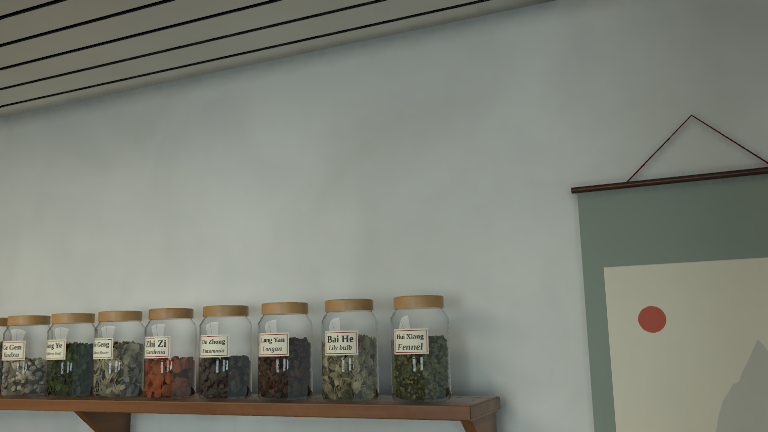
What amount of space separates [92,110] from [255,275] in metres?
0.70

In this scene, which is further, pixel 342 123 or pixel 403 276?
pixel 342 123

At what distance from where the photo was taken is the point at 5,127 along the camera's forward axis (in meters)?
2.05

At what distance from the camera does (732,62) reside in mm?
1278

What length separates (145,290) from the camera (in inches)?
69.15

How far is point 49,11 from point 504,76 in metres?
0.92

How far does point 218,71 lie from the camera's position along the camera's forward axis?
5.773 ft

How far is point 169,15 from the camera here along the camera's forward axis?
145.2 cm

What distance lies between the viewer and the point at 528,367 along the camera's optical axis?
4.428ft

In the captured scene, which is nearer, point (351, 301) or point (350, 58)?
point (351, 301)

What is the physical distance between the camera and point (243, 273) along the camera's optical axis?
1645mm

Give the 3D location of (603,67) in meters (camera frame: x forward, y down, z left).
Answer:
(1.372, -0.284, -0.420)

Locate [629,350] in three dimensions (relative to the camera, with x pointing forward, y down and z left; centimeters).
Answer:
(127.7, 23.9, -43.7)

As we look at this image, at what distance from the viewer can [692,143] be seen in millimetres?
1287

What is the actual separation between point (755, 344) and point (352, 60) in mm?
980

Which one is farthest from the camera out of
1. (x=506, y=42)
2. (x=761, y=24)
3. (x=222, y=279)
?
(x=222, y=279)

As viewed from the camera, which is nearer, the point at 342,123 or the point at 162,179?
the point at 342,123

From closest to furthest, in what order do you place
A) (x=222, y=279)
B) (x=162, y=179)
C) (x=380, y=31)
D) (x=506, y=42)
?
(x=506, y=42) → (x=380, y=31) → (x=222, y=279) → (x=162, y=179)

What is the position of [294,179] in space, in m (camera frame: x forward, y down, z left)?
(1.624, -0.083, 0.203)

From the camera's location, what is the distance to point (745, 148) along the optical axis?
4.082ft

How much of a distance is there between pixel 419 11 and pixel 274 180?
50.1cm

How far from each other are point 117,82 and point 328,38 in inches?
23.68

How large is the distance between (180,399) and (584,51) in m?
1.07
